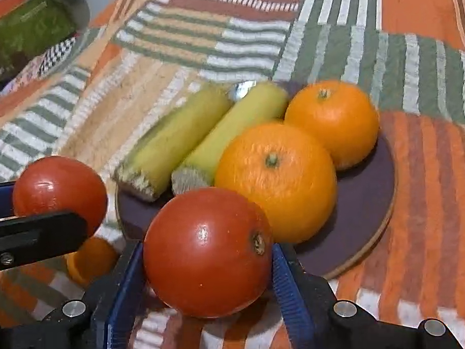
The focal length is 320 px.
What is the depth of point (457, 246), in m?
0.138
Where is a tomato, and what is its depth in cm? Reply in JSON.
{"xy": [208, 245], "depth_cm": 9.8}
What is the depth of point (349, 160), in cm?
18.2
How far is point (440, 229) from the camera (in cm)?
14.8
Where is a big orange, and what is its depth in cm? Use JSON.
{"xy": [276, 165], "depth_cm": 14.9}
